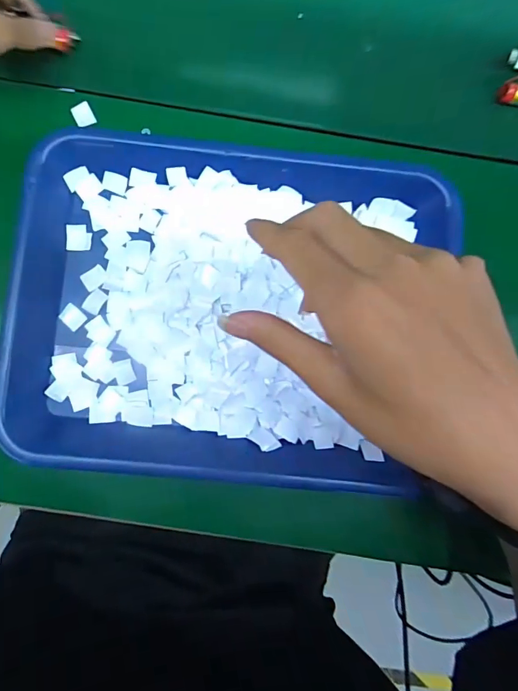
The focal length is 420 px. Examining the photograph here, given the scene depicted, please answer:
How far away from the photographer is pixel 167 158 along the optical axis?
31.6 cm

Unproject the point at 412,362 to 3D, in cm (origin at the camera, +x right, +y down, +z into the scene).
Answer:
(5.6, 0.5, 16.7)

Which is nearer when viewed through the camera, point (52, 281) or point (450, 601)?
point (52, 281)

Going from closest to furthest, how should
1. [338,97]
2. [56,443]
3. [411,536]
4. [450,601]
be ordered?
[56,443]
[411,536]
[338,97]
[450,601]

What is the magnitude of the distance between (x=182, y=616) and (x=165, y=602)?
0.69 inches

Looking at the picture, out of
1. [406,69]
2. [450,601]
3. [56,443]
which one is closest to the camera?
[56,443]

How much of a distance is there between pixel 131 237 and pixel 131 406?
0.136m

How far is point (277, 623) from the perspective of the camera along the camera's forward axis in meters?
0.359

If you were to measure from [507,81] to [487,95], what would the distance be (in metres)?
0.016

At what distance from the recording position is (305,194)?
13.62 inches

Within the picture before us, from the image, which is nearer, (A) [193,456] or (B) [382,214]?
(A) [193,456]

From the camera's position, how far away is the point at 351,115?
472mm

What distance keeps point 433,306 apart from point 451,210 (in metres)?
0.214

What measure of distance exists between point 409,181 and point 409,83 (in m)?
0.156

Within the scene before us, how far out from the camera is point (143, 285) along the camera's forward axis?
32.9 cm

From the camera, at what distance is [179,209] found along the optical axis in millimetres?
329

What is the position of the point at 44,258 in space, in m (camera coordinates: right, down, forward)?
(-0.169, -0.068, 0.310)

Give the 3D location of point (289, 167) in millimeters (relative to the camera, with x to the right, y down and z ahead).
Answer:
(23, -143, 330)

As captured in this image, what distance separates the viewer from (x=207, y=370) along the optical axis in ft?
1.095

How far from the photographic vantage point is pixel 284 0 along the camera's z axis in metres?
0.452

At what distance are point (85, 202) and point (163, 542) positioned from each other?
0.302 metres

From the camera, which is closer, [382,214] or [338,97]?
[382,214]

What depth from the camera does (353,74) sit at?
45.3cm
